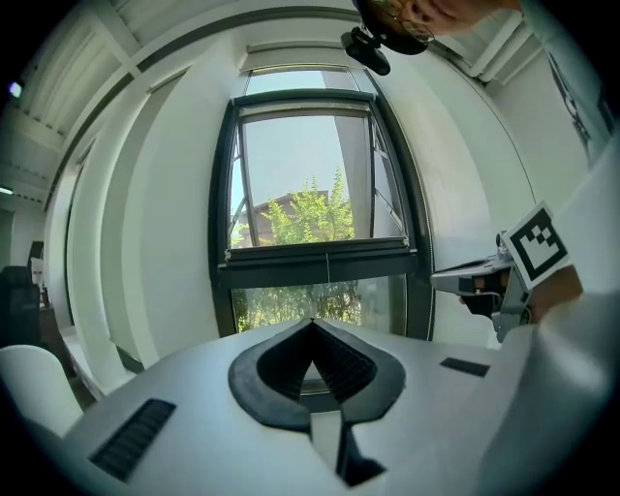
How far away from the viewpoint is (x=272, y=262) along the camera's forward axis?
0.458 metres

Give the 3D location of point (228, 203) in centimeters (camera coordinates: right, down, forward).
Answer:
(-30.2, -16.0, 48.0)

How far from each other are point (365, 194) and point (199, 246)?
772mm

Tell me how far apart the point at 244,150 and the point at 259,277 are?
0.637 meters

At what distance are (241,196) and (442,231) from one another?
84.9cm

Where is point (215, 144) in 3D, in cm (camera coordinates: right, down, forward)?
(-36.8, -39.7, 43.5)

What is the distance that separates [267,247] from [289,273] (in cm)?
11.0

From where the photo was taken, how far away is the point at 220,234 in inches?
17.60

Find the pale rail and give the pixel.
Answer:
(306, 108)

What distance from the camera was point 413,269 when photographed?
1.559ft

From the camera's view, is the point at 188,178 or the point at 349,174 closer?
the point at 188,178

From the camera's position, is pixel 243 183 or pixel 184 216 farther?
pixel 243 183

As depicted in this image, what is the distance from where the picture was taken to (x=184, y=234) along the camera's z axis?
0.316 meters

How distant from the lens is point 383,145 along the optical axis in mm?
537

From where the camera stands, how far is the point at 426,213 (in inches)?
17.20

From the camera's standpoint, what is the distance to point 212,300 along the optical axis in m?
0.412

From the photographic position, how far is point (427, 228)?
43.3 cm

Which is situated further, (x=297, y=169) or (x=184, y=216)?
(x=297, y=169)
